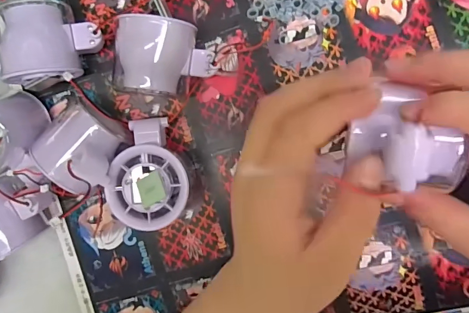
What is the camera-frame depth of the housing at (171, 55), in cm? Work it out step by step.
Edge pixels: (114, 69), (216, 70)
Actual size across the view ≈ 7.8 cm
Size in pixels = √((216 − 114)² + (70 − 69)²) = 102 px
Focal length ≈ 380 px
Distance = focal length × actual size ÷ size in pixels = 380 × 7.8 ÷ 102 = 29.1 cm
